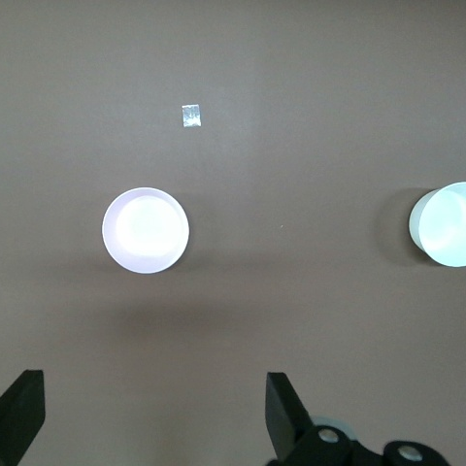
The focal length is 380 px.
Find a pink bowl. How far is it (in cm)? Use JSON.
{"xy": [147, 230], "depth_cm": 56.3}
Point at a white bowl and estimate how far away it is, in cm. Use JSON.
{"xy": [451, 224], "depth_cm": 56.5}
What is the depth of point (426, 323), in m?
0.599
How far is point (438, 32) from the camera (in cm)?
51.2
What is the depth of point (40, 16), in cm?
50.8
